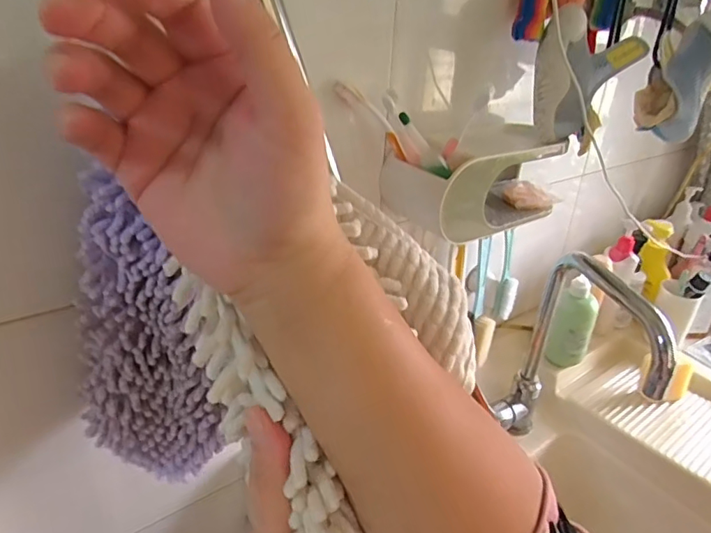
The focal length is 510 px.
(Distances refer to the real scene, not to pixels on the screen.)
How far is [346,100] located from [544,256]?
1.842ft

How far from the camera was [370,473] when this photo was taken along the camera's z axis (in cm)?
20.8

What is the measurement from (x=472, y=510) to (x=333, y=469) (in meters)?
0.06

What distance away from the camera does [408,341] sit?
22.3cm

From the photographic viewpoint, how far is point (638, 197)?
1043 mm

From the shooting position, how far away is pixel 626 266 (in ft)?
2.83

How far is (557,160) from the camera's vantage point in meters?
1.15

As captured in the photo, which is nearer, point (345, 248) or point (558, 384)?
point (345, 248)

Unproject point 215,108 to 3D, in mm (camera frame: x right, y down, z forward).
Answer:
(-53, -61, 202)

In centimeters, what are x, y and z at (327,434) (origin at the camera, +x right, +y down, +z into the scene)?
(-1.1, 6.9, 21.5)

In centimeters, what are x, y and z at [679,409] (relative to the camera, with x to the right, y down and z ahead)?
(53.9, 23.7, 82.6)

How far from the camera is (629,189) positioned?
1048 mm

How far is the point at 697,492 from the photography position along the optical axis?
0.67 meters

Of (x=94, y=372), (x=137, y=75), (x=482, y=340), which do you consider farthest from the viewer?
(x=482, y=340)

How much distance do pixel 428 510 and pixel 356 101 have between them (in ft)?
1.33

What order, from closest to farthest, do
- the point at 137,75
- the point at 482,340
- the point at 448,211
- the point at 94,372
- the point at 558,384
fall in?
the point at 137,75 < the point at 94,372 < the point at 448,211 < the point at 482,340 < the point at 558,384

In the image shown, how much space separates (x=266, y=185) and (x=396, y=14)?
0.40 meters

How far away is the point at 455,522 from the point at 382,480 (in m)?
0.03

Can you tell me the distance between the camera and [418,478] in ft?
0.67

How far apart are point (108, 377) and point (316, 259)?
12.19 inches

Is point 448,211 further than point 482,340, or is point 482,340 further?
point 482,340

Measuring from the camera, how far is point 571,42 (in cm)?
55.2

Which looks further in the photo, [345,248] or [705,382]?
[705,382]
